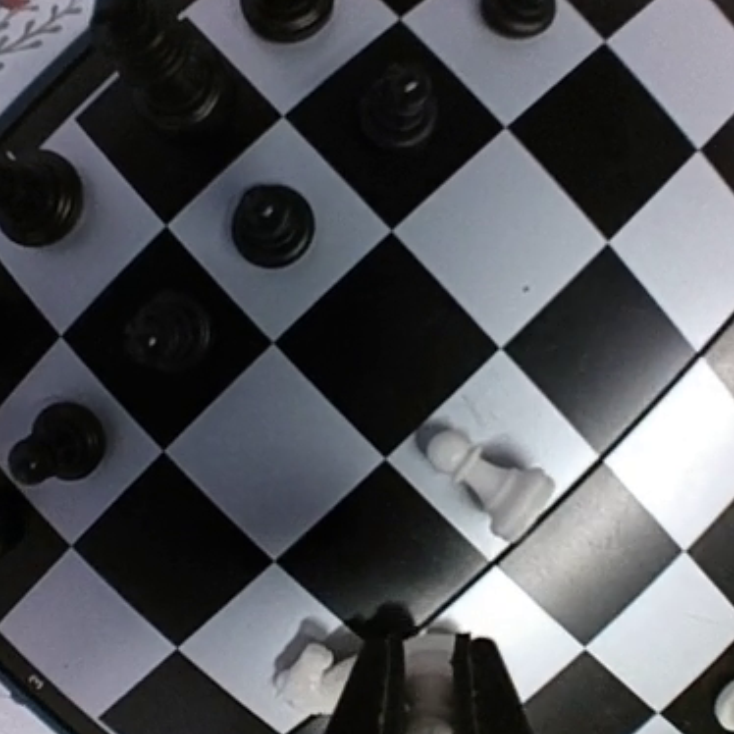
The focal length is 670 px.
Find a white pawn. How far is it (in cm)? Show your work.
Position in the image: (513, 493)
Edges: (426, 457), (539, 513)
Apparent size = sqrt((539 - 426)**2 + (513 - 457)**2) = 126 px
Real size ~ 2.5 cm
Distance from the camera = focal length * real size / apparent size = 670 * 2.5 / 126 = 13.3 cm
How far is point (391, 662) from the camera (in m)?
0.083
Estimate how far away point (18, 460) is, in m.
0.100
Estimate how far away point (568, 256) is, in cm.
13.3
